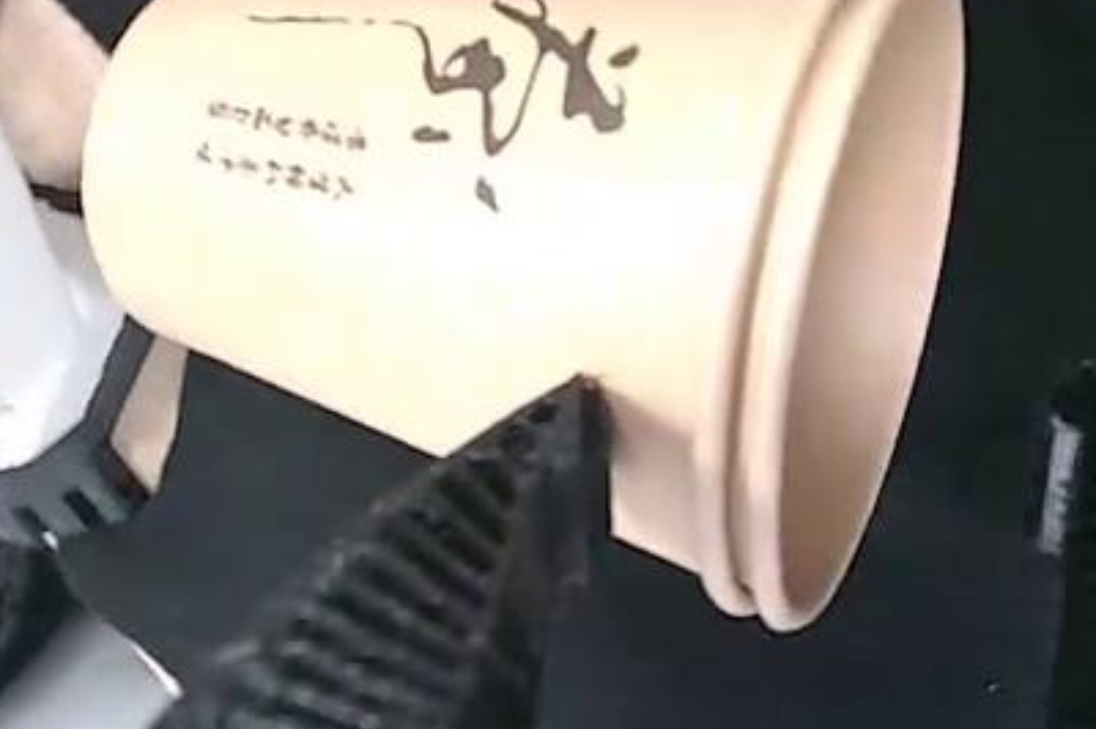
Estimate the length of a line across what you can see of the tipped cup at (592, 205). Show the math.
Actual size ≈ 11.8 cm
Opposite edges: (116, 52), (930, 314)
Size in the image = √((930 - 116)² + (314 - 52)²) = 855 px
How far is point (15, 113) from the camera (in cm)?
22.5
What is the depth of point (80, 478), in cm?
23.8
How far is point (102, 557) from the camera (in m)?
0.279
